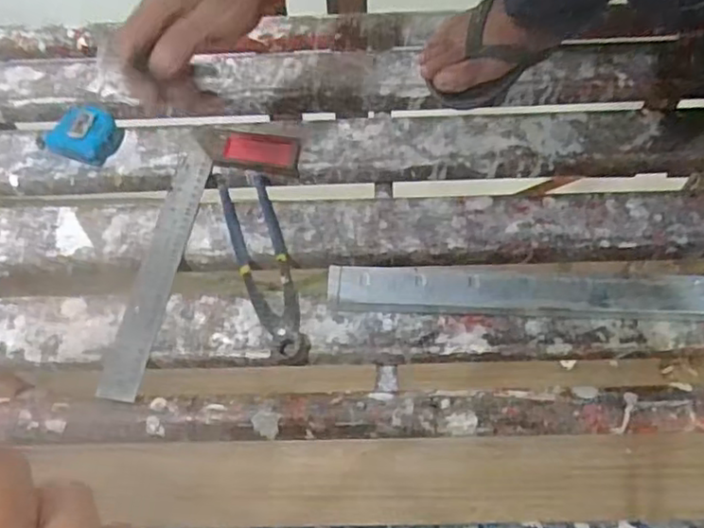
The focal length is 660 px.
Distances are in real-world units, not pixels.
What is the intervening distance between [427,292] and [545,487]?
1.64 meters

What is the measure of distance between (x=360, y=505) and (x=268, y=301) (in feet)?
5.34

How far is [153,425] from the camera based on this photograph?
58.1cm

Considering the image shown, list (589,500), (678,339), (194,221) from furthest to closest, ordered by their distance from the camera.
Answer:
(589,500) → (194,221) → (678,339)

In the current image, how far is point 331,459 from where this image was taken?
209.4 centimetres

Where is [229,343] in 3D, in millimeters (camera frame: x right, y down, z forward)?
(-113, 73, 606)

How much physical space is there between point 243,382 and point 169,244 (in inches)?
62.07

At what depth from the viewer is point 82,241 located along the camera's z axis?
26.24 inches

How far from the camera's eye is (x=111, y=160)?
28.15 inches

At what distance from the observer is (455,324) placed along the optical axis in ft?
1.99

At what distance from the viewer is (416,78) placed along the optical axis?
2.484ft

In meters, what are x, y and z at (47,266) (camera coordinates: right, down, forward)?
(-0.310, 0.002, 0.669)

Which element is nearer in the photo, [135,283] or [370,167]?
[135,283]

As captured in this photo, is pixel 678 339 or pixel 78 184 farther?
pixel 78 184

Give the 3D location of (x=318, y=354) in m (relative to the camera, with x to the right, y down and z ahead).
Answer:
(-0.031, 0.083, 0.602)

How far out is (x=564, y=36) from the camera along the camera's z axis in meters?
0.74

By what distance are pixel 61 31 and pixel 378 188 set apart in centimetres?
45.9

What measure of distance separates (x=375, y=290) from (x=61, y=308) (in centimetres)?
30.1

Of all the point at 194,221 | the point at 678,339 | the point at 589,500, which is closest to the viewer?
the point at 678,339

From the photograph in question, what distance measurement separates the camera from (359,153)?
2.314 feet

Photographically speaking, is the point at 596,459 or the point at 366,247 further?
the point at 596,459

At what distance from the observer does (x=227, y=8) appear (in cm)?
48.0

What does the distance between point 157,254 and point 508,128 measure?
39.6 centimetres
